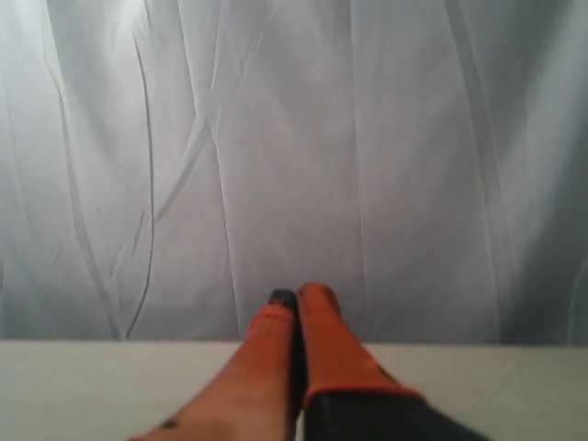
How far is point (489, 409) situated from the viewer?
56.0 cm

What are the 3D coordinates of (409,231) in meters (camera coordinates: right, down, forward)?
(0.204, 0.053, 0.795)

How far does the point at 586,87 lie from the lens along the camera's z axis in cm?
68.1

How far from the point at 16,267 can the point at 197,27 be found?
646 mm

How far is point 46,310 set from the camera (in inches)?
39.40

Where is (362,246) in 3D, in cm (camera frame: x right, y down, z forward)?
(12.6, 8.2, 82.1)

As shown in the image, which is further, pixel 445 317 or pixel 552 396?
pixel 445 317

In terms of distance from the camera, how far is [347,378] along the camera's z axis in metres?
0.074

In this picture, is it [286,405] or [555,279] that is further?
[555,279]

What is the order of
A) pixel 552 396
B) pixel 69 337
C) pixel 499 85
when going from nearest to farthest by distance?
pixel 552 396
pixel 499 85
pixel 69 337

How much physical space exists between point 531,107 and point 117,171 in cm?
73.2

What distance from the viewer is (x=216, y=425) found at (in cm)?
6.2

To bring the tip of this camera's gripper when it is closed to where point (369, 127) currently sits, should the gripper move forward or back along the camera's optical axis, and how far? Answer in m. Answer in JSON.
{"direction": "forward", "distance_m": 0.641}

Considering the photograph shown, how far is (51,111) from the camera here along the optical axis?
860 mm

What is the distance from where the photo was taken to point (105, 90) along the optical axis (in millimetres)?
828

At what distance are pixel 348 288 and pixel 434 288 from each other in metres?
0.152

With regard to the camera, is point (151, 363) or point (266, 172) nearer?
point (151, 363)

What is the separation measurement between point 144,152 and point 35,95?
9.09 inches

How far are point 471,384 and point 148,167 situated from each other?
648 mm

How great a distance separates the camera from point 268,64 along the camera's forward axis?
76.2cm

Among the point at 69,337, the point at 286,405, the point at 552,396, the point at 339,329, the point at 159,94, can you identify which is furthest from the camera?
the point at 69,337

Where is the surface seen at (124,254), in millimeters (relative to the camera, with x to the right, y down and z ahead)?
(-344, 107, 929)

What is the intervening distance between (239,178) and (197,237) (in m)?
0.151

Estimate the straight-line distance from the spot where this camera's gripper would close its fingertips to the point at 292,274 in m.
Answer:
0.753

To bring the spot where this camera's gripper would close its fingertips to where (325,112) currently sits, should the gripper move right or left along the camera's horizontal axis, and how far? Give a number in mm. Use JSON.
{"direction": "right", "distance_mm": 54}

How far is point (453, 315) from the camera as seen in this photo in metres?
0.814

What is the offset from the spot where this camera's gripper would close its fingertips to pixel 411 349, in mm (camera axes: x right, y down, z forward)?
(182, 197, 589)
